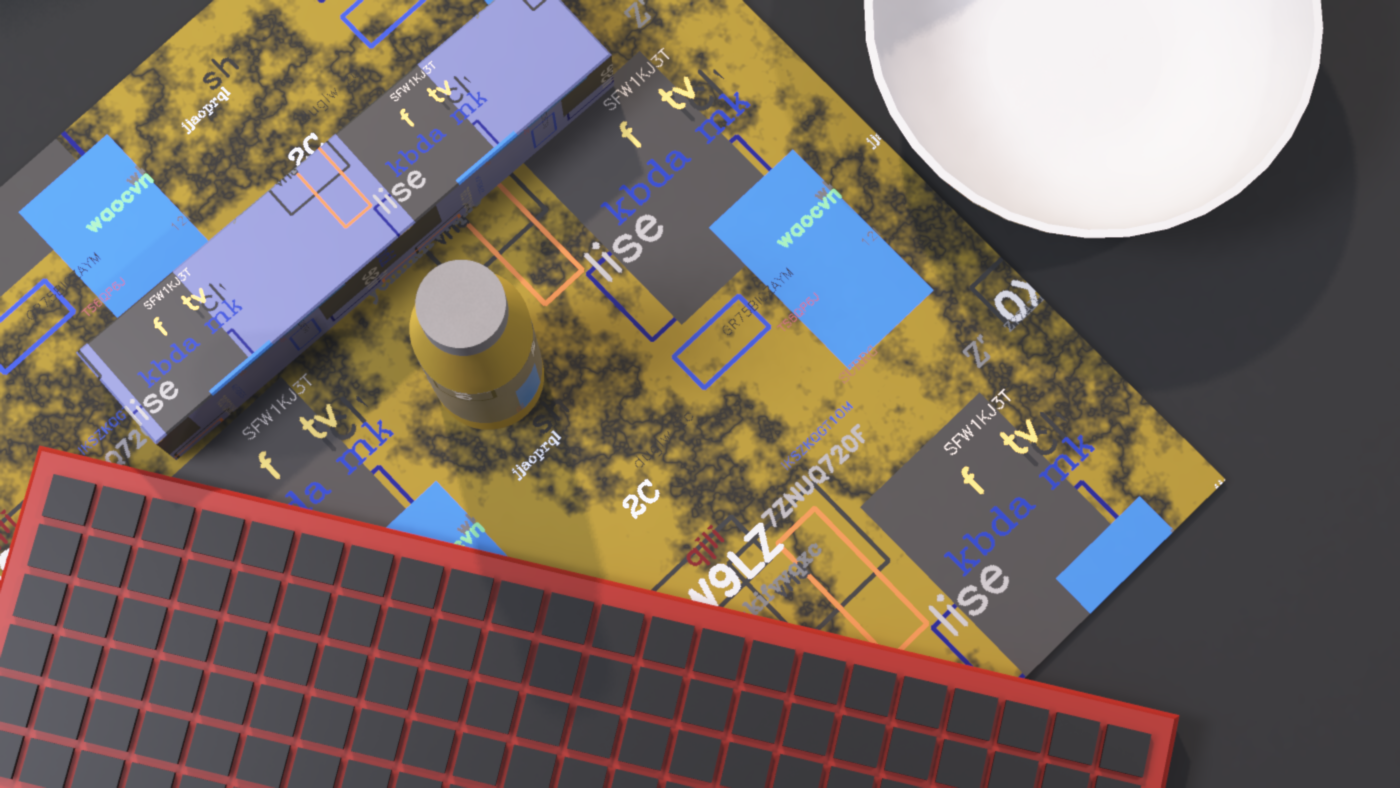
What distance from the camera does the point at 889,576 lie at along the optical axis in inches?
35.66

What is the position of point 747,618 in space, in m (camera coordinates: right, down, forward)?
(0.017, 0.083, 0.888)

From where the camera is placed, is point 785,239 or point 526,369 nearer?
point 526,369

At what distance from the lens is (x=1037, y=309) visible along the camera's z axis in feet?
3.04

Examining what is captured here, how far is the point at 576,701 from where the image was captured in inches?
34.73

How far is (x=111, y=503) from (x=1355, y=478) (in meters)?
0.47

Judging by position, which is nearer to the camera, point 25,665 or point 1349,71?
point 25,665

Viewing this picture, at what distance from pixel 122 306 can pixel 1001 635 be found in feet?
1.17

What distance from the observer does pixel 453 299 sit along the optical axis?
0.80 meters

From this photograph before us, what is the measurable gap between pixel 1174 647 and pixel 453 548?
0.893 ft

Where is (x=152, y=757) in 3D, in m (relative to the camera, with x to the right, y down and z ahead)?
(-0.198, 0.132, 0.874)

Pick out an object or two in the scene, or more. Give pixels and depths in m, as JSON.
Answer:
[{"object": "box", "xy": [348, 218], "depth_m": 0.891}]

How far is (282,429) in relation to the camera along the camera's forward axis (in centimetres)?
91.4

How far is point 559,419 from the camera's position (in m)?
0.92

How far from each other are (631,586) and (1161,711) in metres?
0.20

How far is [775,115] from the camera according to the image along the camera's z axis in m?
0.94

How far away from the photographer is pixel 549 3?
0.91m
